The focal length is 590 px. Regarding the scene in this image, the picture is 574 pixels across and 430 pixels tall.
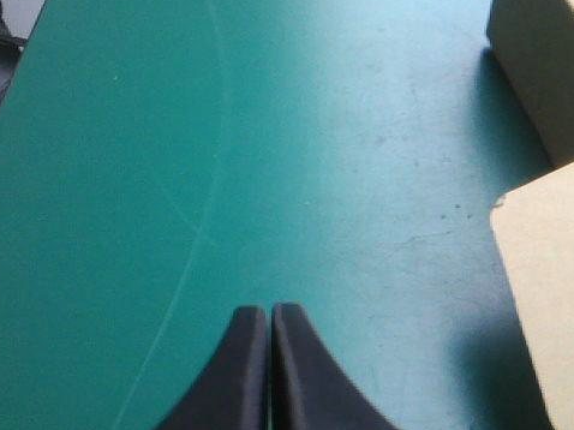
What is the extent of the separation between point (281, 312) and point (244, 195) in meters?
0.299

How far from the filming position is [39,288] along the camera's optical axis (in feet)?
1.219

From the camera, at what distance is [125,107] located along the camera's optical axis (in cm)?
45.7

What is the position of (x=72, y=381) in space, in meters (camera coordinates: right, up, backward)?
(-0.122, -0.094, -0.339)

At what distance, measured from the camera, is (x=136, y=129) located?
445 mm

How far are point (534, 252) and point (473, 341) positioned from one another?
0.302ft

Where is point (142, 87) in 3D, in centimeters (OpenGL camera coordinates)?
(-11.6, 10.3, -46.9)

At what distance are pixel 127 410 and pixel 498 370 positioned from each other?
20.6cm

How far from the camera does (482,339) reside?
350 millimetres

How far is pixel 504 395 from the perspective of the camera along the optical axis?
333 mm

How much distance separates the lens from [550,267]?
0.270 metres

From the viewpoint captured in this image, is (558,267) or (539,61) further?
(539,61)

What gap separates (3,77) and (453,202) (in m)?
1.500

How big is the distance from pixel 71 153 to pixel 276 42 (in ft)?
0.627

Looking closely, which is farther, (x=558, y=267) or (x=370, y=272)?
(x=370, y=272)

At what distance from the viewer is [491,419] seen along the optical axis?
326 mm

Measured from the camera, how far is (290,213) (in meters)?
0.400

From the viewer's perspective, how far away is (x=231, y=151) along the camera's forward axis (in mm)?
431

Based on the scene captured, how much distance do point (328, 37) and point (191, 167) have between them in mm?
172

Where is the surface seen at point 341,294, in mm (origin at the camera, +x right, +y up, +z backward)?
(33, -49, -367)

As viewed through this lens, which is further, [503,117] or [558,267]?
[503,117]
